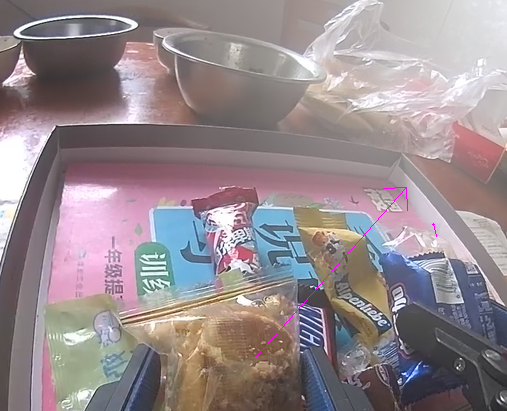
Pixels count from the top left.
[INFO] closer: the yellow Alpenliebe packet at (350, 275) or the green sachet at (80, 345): green sachet
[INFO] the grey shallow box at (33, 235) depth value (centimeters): 15.9
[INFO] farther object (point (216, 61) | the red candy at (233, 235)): point (216, 61)
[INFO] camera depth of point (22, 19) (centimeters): 89.9
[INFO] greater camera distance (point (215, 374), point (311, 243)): point (311, 243)
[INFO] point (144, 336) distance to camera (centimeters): 10.2
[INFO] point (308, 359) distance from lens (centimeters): 10.4
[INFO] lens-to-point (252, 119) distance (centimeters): 34.8
